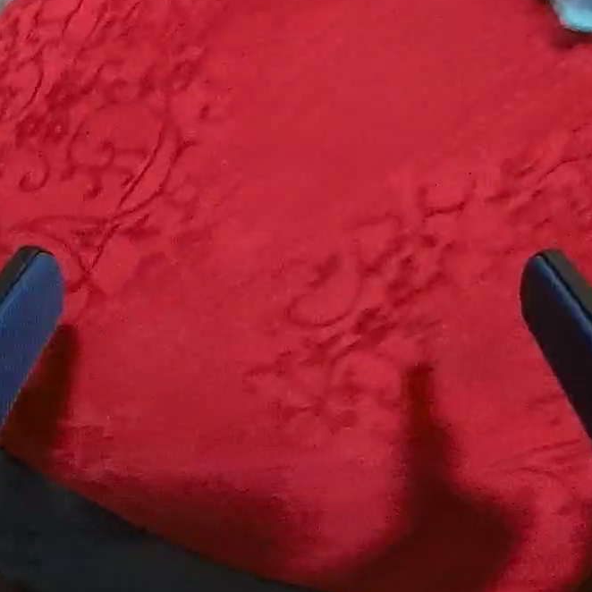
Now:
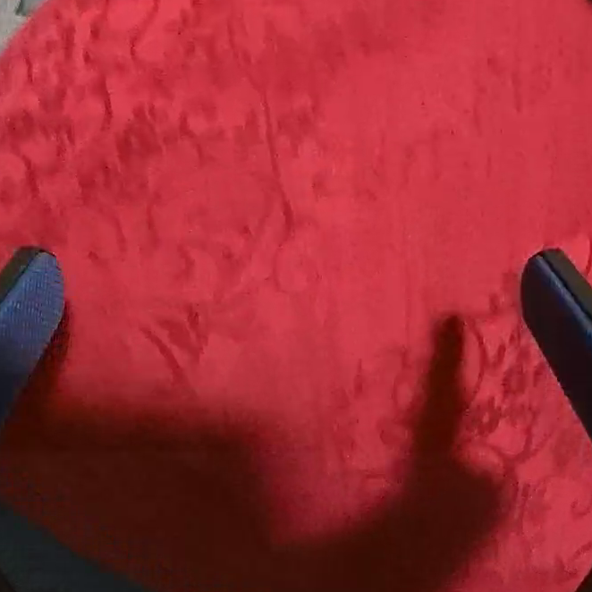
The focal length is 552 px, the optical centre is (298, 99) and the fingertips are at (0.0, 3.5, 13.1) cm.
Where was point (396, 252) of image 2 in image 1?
[302, 194]
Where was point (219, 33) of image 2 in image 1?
[132, 12]
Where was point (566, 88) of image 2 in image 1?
[446, 36]
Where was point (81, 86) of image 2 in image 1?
[22, 60]
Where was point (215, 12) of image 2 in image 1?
out of view
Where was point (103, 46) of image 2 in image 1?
[41, 30]
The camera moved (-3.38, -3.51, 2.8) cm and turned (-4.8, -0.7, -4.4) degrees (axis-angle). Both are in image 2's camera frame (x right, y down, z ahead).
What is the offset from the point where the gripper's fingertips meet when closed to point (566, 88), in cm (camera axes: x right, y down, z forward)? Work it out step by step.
Match in image 1: (446, 36)
Lens distortion: too large to triangulate
Estimated depth: about 18.8 cm
Right of the camera: about 10.0 cm
Down from the camera: about -0.4 cm
Offset = (right, down, depth) - fingertips = (10.0, -0.4, 18.8) - (0.0, 3.5, 13.1) = (10.0, -3.9, 5.7) cm
Between the fingers? no
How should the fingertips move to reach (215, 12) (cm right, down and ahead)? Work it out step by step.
Match in image 1: out of view, so can't triangulate
Estimated depth: about 18.3 cm
Right of the camera = (x - centre x) * depth / focal length = (215 - 298) * 18.3 / 552 = -2.8 cm
Down from the camera = (y - centre y) * depth / focal length = (12 - 99) * 18.3 / 552 = -2.9 cm
Offset = (right, down, depth) - fingertips = (-2.8, -2.9, 18.3) - (0.0, 3.5, 13.1) = (-2.8, -6.4, 5.2) cm
Between the fingers? no
